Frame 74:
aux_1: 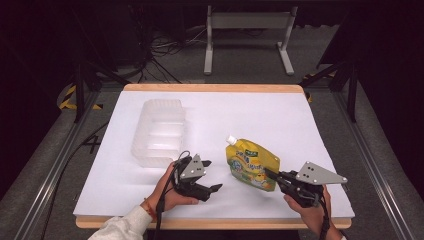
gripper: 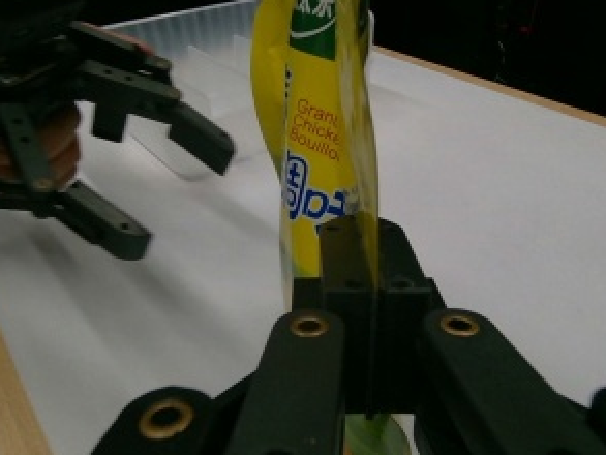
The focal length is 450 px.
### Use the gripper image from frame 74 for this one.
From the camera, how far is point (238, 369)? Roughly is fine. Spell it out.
Two hundred thirty-one millimetres.

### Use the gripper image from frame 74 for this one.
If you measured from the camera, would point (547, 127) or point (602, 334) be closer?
Point (602, 334).

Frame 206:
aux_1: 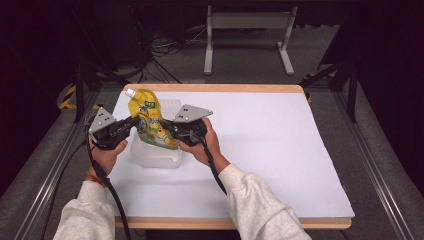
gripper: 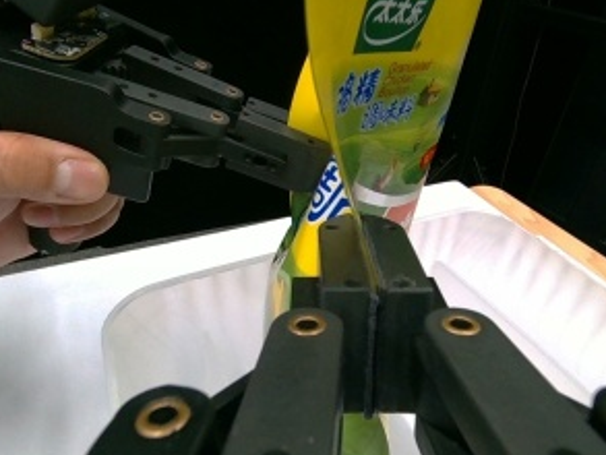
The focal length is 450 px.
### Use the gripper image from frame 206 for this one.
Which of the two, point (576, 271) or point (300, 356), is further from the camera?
Point (576, 271).

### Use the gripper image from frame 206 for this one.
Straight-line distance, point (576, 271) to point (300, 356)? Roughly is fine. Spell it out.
Two hundred thirty-two millimetres.

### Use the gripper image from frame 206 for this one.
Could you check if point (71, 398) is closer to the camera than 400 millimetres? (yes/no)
Yes.

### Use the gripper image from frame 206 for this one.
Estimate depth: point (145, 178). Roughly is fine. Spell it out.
One hundred seventy-one millimetres.

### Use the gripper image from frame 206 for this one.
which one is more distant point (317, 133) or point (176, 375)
Point (176, 375).

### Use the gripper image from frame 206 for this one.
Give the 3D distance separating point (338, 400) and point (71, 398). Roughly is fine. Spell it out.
Two hundred sixty-two millimetres.

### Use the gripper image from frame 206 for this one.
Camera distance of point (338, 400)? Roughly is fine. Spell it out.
Fifty-seven millimetres.

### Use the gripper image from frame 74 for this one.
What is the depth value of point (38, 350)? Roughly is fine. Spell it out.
Two hundred forty-three millimetres.

